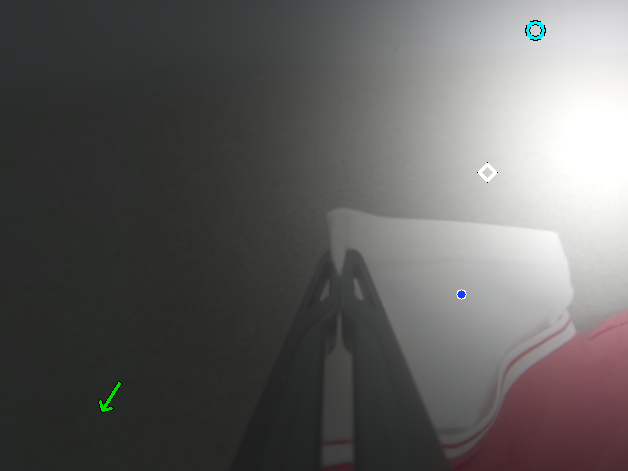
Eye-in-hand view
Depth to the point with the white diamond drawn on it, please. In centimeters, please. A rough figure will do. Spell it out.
Twenty-one centimetres
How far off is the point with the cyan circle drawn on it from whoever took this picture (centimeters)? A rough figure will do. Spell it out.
Forty centimetres
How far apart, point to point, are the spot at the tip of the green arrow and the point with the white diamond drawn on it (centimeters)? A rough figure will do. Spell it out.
Twenty-five centimetres
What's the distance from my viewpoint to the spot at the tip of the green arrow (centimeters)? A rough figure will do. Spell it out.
Fifteen centimetres
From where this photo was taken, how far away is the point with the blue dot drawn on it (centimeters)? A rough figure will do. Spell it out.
Sixteen centimetres
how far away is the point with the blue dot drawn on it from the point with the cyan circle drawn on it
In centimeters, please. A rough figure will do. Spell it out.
Forty-six centimetres
